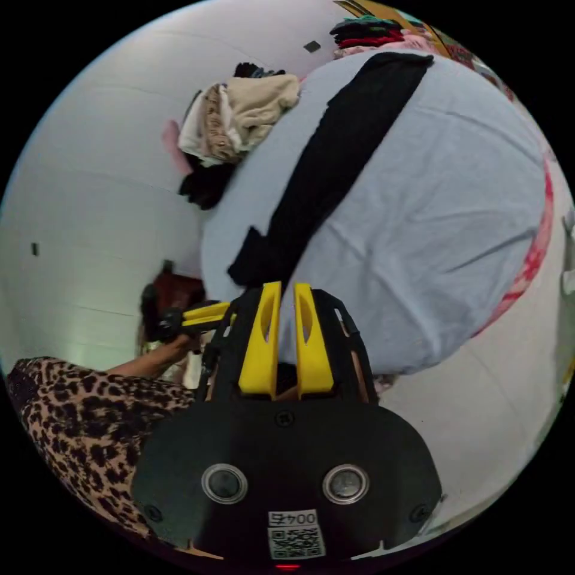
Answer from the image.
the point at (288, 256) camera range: 0.31 metres
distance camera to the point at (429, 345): 0.13 metres
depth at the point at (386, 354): 0.17 metres
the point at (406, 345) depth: 0.15 metres
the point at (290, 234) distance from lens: 0.32 metres
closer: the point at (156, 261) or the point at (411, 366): the point at (411, 366)
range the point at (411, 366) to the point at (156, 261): 1.63 metres
